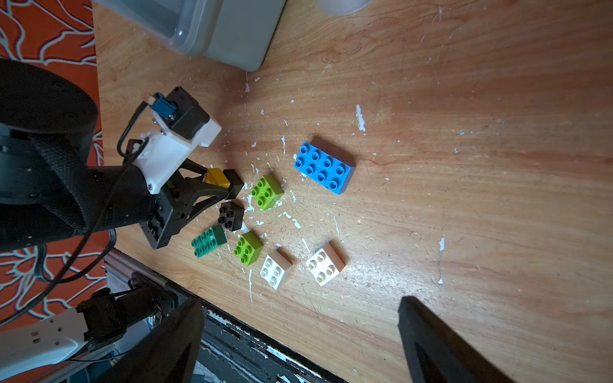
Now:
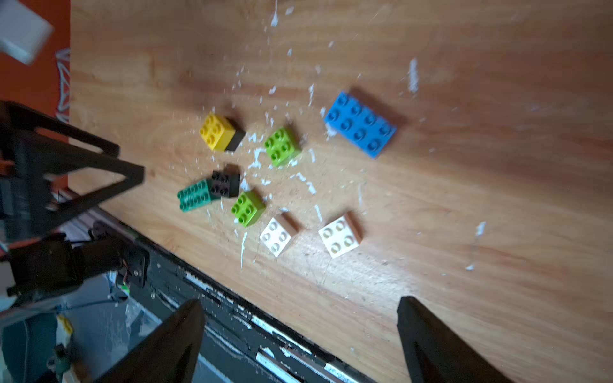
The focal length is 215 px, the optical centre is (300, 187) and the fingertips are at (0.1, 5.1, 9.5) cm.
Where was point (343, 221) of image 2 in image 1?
[323, 252]
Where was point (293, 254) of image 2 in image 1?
[291, 285]
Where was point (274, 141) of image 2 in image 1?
[258, 189]
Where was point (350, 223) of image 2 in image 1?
[331, 252]
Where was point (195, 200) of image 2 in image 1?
[206, 246]
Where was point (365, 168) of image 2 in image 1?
[337, 201]
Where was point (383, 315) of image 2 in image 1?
[375, 335]
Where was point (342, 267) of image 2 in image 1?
[333, 293]
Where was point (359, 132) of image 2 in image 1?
[321, 174]
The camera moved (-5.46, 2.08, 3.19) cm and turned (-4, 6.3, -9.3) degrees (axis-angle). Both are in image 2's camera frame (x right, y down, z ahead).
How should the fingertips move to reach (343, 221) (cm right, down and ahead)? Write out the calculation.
In image 1: (323, 252)
Lens distortion: small
Without the rotation = (323, 252) rotated by (4, -6.3, 9.3) degrees = (290, 237)
Shift in x = 290 - 343 = -53 px
Pixels from centre = 290 - 300 = -10 px
Depth = (focal length · move right - pixels from centre · move ahead) / shift = (215 · (-5.46) - (-10) · 3.19) / (-53) = (-1173.9 - (-31.9)) / (-53) = -1142 / (-53) = 21.5 cm
Right of the camera = (x - centre x) · depth / focal length = (343 - 300) · 21.5 / 215 = 4.3 cm
Down from the camera = (y - centre y) · depth / focal length = (221 - 187) · 21.5 / 215 = 3.4 cm
Offset = (right, down, depth) - fingertips = (4.3, 3.4, 21.5) - (0.1, 5.1, 9.5) = (4.2, -1.7, 12.0) cm
Between the fingers? no
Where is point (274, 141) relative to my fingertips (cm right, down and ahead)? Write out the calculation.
In image 1: (258, 189)
Lens distortion: small
Without the rotation = (258, 189) rotated by (4, -6.3, 9.3) degrees = (234, 165)
Shift in x = 234 - 274 = -40 px
Pixels from centre = 234 - 300 = -66 px
Depth = (focal length · move right - pixels from centre · move ahead) / shift = (215 · (-5.46) - (-66) · 3.19) / (-40) = (-1173.9 - (-210.54)) / (-40) = -963.36 / (-40) = 24.1 cm
Right of the camera ≈ -2.9 cm
Down from the camera ≈ -4.8 cm
Offset = (right, down, depth) - fingertips = (-2.9, -4.8, 24.1) - (0.1, 5.1, 9.5) = (-3.0, -9.9, 14.6) cm
Between the fingers? no
